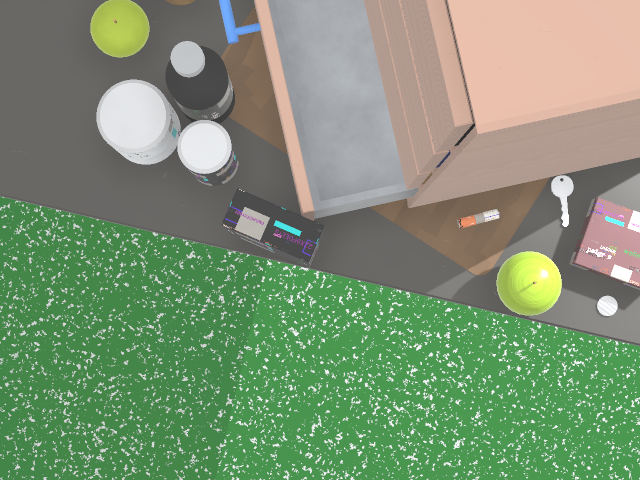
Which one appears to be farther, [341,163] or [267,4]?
[341,163]

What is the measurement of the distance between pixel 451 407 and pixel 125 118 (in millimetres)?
1178

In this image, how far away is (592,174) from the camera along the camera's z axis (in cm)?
142.3

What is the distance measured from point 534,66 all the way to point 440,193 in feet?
1.548

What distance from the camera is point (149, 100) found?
4.310 ft

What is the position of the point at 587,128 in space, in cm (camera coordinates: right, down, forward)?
(19.3, -8.0, 95.2)

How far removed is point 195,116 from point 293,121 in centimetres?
12.9

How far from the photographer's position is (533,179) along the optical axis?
140.0 centimetres

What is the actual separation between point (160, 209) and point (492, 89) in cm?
65.6

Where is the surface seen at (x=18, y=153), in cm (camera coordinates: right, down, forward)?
(-32.4, -9.3, 142.0)

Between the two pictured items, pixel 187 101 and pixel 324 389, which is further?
pixel 324 389

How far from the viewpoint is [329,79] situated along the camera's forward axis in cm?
141.7

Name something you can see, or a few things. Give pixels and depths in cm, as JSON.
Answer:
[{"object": "key", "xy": [562, 193], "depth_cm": 141.8}, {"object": "bottle", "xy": [200, 83], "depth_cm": 124.7}]

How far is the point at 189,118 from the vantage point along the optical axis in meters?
1.402

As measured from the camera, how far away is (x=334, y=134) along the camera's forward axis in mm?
1414

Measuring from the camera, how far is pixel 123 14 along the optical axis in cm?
137.3

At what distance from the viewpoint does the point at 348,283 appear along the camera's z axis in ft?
7.676

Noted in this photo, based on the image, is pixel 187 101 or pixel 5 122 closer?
pixel 187 101
